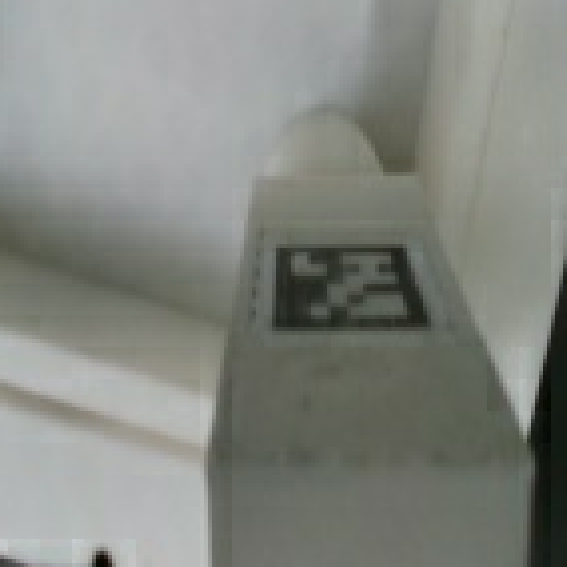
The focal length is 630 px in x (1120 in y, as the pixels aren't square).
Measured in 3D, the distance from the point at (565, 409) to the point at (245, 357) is 12 centimeters.
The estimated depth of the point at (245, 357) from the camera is 7 centimeters.
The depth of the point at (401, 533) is 6 centimeters.
